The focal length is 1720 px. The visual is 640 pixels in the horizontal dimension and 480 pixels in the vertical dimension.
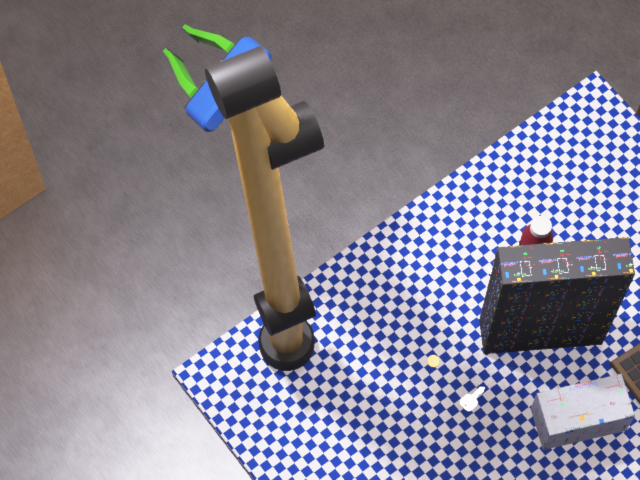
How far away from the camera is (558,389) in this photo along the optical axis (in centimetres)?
248.8

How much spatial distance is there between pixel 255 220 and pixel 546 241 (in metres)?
0.527

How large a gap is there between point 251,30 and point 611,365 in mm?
1314

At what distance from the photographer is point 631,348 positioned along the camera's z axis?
258.3cm

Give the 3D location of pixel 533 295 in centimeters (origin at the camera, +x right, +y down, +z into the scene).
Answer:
(29.5, 7.7, 236.9)

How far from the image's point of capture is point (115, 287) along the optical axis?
336.0 cm

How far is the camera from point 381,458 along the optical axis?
253.0cm

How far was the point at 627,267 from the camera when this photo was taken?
7.640 ft

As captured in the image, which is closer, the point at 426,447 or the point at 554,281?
the point at 554,281

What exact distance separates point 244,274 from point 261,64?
1432 mm

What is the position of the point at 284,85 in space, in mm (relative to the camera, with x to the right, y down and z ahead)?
(-73, -318, 3529)

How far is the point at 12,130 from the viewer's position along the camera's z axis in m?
3.159

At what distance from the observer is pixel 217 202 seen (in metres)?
3.429

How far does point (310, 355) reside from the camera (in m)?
2.574

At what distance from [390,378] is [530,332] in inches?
8.82

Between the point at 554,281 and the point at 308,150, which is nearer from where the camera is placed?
the point at 308,150

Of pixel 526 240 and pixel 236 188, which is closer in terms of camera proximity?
pixel 526 240
